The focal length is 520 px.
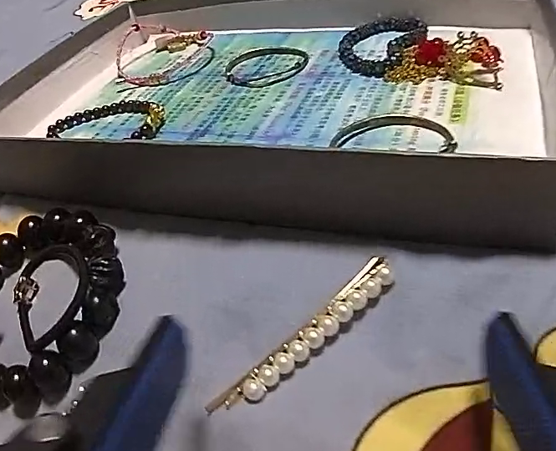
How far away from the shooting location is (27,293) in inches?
7.55

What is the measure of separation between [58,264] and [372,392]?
13.5cm

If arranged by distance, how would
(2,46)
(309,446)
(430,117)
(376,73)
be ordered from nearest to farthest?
(309,446)
(430,117)
(376,73)
(2,46)

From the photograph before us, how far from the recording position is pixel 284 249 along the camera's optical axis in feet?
0.563

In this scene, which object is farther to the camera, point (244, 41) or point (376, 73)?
point (244, 41)

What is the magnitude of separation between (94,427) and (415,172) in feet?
0.346

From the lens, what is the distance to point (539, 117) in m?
0.195

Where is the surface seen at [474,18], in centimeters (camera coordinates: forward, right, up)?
(27.3, 11.5, 12.3)

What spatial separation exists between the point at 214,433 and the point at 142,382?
0.051 metres

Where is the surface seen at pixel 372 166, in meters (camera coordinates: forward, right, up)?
(0.145, 0.027, 0.017)

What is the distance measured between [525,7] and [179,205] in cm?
22.5

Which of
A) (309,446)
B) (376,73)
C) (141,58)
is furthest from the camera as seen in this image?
(141,58)

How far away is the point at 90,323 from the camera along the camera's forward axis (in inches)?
6.53

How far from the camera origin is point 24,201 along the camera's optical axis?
0.231 meters

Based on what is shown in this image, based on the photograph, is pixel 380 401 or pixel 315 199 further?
pixel 315 199

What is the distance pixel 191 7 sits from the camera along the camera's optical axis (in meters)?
0.342

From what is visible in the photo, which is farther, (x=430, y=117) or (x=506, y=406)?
(x=430, y=117)

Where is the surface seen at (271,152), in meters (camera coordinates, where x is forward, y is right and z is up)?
(0.155, -0.002, 0.022)

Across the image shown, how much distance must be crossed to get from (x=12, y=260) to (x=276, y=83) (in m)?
0.160

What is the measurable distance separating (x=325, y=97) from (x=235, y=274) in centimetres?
11.6

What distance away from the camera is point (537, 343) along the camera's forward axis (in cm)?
12.4

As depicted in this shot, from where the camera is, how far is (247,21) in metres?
0.332

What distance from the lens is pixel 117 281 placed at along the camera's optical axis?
0.175m
